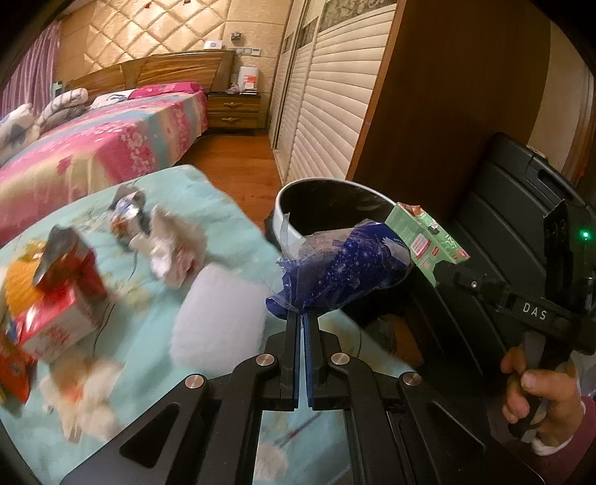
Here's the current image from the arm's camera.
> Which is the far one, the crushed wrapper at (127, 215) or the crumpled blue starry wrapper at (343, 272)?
the crushed wrapper
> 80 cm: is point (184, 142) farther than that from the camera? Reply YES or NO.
YES
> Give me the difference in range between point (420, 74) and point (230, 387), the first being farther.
22.2 cm
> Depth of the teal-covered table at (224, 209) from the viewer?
30.2 cm
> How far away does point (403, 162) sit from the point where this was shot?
42.8 cm
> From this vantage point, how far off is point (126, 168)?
57.3 cm
